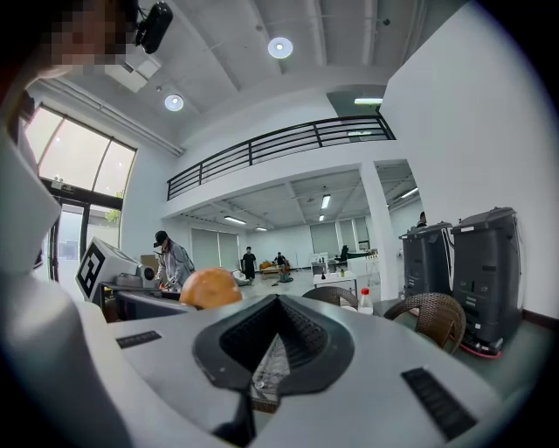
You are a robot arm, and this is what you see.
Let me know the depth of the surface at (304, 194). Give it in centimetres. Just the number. 355.8
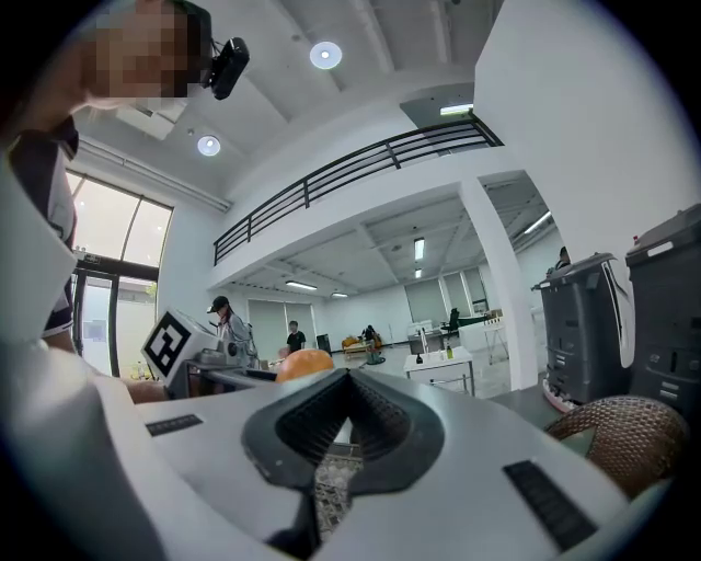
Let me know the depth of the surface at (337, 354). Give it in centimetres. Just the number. 556.8
